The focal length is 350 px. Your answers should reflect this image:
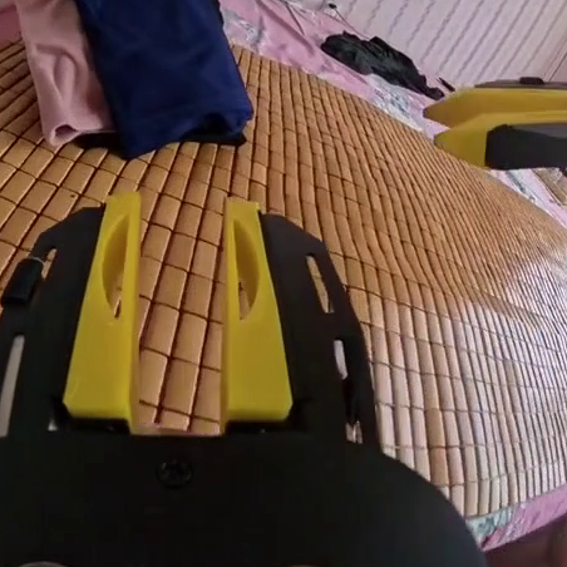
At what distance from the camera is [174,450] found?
0.06 m

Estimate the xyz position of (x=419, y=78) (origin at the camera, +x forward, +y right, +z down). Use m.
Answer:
(1.472, 0.707, -0.914)

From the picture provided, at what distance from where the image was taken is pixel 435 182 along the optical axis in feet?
2.92

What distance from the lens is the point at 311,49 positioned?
1123mm

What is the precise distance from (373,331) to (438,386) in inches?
5.25

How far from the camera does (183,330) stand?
1.116ft

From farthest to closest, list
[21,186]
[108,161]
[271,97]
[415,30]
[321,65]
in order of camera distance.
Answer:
[415,30] > [321,65] > [271,97] > [108,161] > [21,186]

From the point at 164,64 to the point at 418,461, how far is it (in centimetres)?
62.2

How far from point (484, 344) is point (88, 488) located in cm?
68.0

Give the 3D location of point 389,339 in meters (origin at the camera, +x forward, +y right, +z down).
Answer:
(0.488, 0.146, 0.079)

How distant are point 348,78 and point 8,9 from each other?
1060 mm

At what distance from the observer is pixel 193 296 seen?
1.201 ft

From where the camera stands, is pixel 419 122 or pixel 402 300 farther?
pixel 419 122

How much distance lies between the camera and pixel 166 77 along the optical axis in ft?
1.37

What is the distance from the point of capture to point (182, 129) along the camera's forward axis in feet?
1.50

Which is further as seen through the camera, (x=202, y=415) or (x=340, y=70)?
(x=340, y=70)

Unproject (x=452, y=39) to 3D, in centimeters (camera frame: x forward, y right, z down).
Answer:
(191.6, 125.5, -150.5)

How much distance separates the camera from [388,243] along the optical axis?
0.61 meters

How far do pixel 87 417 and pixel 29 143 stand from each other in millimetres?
434

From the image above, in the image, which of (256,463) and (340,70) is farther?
(340,70)

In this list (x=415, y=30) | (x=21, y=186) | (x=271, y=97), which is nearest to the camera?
(x=21, y=186)

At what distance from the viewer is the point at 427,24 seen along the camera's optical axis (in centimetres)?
184.3

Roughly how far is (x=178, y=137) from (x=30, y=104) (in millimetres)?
229
